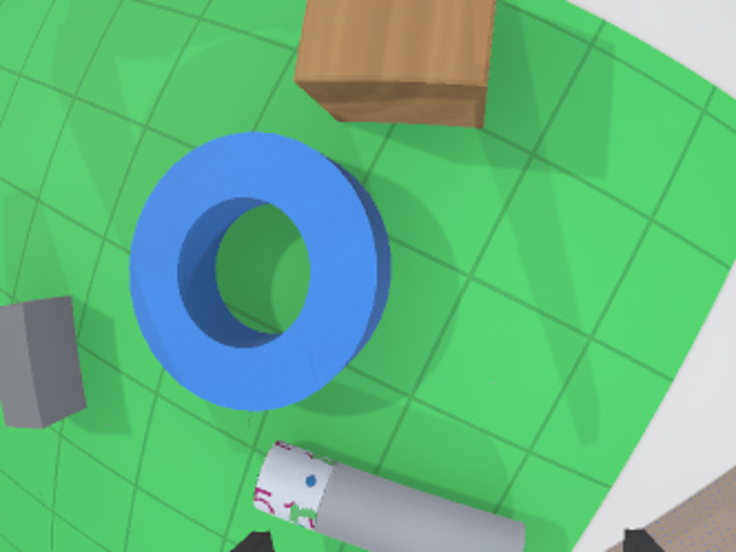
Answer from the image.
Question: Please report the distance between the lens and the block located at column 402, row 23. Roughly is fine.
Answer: approximately 9 cm

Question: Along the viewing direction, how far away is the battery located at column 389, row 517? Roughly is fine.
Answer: approximately 11 cm

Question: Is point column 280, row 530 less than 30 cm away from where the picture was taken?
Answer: yes

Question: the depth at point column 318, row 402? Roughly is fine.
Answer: approximately 13 cm

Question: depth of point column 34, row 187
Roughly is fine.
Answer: approximately 15 cm

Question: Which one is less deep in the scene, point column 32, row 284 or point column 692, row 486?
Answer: point column 692, row 486

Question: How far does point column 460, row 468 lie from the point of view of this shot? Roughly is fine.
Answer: approximately 12 cm

